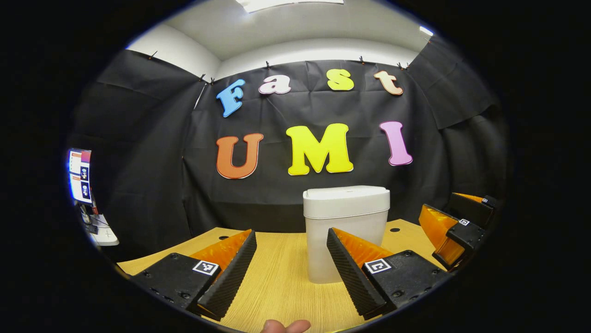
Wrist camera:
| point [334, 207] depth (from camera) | 10.2 inches |
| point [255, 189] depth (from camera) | 30.1 inches |
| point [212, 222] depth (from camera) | 30.5 inches |
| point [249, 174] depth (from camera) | 30.9 inches |
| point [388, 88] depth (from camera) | 29.1 inches |
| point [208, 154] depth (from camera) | 32.1 inches |
